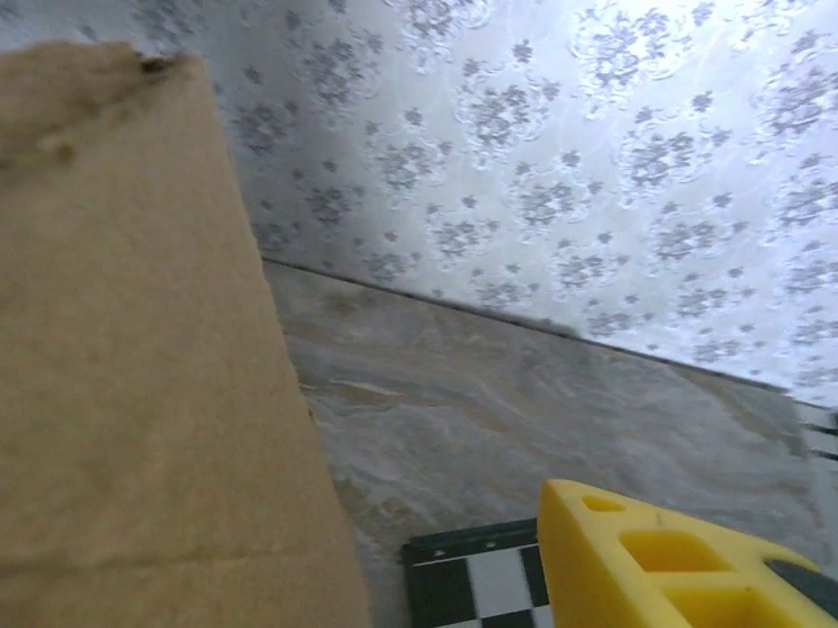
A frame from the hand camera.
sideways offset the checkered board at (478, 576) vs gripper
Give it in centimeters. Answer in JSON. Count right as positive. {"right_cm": 4.1}
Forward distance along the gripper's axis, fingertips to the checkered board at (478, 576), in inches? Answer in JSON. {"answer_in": 7.1}
